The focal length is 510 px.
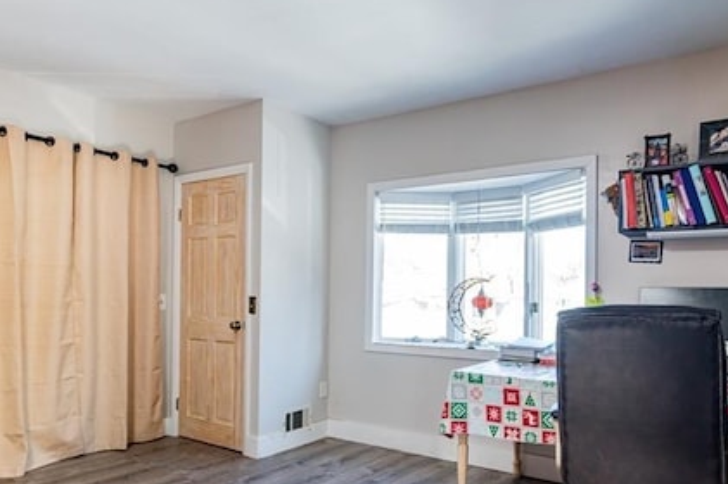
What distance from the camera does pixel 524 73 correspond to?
10.2ft

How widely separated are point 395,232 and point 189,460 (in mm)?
2214

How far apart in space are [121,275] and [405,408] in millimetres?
2265

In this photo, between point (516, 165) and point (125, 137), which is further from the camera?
point (125, 137)

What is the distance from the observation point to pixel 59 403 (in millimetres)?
3592

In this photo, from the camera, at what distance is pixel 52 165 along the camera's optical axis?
146 inches

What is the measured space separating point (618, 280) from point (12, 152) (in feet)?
12.3

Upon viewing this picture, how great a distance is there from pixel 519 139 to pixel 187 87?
2215mm

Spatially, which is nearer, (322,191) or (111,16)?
(111,16)

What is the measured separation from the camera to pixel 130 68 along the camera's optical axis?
3401 mm

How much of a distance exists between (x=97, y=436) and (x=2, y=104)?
2.25 m

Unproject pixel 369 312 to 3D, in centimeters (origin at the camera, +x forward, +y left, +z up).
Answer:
(396, -5, -55)

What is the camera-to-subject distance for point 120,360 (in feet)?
12.7

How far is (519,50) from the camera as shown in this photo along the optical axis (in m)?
2.84

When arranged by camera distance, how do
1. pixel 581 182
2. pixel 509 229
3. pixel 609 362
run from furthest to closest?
pixel 509 229
pixel 581 182
pixel 609 362

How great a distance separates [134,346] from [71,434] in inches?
27.5

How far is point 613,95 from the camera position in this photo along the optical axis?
2.97m

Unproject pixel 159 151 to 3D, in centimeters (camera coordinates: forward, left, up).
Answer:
(438, 158, 69)

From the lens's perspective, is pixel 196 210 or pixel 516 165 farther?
pixel 196 210

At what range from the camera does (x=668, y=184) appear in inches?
98.5

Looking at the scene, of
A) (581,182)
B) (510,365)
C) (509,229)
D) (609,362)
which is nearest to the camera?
(609,362)

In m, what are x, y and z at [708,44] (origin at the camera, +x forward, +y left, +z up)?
(2.60, -1.82, 1.04)

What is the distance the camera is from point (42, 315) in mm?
3581
